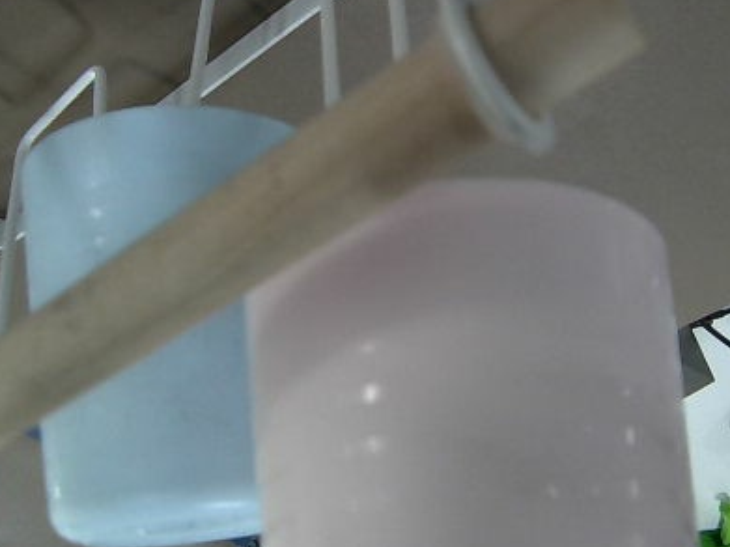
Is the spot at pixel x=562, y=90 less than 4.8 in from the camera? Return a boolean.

true

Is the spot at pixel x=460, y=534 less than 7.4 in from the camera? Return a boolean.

true

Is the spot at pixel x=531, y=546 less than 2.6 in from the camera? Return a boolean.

false

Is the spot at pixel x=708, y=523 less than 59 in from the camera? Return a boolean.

true

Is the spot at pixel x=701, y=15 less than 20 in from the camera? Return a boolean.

true

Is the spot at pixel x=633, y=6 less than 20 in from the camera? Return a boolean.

true

